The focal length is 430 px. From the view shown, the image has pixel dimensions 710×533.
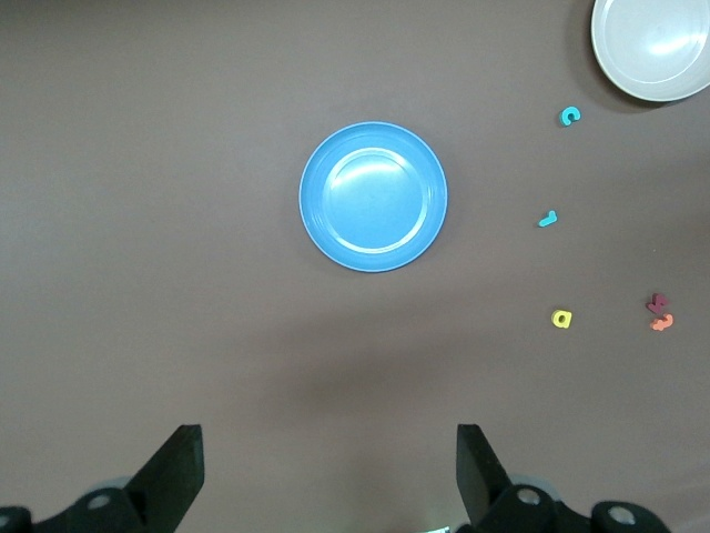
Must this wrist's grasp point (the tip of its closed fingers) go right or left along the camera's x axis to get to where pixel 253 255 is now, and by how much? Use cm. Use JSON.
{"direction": "left", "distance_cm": 13.7}

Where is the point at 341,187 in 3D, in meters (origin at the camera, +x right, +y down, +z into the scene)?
(-0.024, -0.114, 0.585)

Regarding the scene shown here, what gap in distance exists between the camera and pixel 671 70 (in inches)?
22.74

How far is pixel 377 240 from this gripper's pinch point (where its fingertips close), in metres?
0.447

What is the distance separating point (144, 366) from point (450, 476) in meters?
0.489

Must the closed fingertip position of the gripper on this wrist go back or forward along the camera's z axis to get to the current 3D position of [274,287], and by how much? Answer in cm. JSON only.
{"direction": "forward", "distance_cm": 44.7}

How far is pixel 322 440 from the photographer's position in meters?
0.646

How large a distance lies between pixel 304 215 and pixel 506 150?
11.44 inches

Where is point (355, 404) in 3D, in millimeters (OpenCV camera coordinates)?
(-4, 198, 638)

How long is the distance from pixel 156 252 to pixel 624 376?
2.316 ft

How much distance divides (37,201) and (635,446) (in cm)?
94.6

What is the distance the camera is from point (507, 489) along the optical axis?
0.364 feet

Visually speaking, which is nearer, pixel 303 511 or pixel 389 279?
pixel 389 279

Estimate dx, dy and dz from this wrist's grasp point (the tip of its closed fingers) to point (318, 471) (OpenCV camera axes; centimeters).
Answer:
(-5.0, 24.3, 49.0)

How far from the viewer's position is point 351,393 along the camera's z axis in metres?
0.636

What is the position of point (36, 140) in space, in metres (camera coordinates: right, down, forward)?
(-0.437, -0.177, 0.578)

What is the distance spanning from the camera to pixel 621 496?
2.189 feet

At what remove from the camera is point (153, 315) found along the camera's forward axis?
61.5cm

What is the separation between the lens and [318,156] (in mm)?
565

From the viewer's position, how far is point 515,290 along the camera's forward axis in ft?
2.023

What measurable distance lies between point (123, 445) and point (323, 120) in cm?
56.3

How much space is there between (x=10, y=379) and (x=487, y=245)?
2.364 feet

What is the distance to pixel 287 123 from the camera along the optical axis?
1.898 ft
